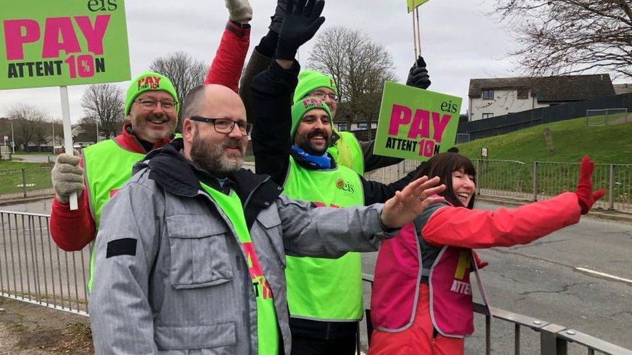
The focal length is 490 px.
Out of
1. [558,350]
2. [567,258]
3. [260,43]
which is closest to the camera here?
[558,350]

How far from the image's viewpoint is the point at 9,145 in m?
71.4

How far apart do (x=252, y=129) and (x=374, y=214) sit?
82cm

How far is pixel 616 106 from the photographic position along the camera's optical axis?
125ft

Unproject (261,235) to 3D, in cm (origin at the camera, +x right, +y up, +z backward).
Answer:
(-20, -22, -184)

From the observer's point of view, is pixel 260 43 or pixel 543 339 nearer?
pixel 543 339

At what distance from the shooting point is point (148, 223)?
158 cm

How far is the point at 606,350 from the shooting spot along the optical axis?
1.86 metres

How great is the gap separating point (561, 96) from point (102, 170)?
215 ft

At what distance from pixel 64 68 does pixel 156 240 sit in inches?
67.2

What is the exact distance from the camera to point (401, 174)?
877 inches

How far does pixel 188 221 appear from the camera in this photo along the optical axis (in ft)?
5.32

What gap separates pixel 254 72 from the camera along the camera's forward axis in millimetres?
2623

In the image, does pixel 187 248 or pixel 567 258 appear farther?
pixel 567 258

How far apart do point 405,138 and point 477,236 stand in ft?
4.80

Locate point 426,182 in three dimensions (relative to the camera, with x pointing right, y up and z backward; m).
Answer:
(0.40, -0.02, -1.80)

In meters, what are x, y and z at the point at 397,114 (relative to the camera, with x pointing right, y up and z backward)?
(0.54, 0.42, -3.25)

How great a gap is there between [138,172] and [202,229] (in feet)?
1.06

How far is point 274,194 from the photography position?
77.2 inches

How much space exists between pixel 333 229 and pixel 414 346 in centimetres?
66

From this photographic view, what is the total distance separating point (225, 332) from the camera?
160 centimetres

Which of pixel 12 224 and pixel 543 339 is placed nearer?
pixel 543 339

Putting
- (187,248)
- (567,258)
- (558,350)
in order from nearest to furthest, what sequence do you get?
(187,248) → (558,350) → (567,258)
